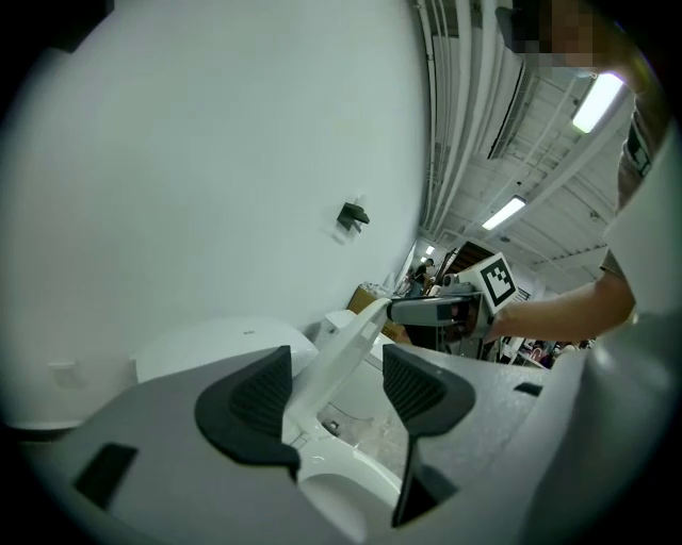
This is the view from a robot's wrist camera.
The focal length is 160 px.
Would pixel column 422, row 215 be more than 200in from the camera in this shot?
no
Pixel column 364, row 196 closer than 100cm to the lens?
yes
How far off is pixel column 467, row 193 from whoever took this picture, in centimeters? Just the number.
229.5
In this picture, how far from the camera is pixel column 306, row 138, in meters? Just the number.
0.409
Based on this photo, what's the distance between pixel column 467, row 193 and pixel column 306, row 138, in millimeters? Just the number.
3209
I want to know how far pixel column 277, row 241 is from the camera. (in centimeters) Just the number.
52.6
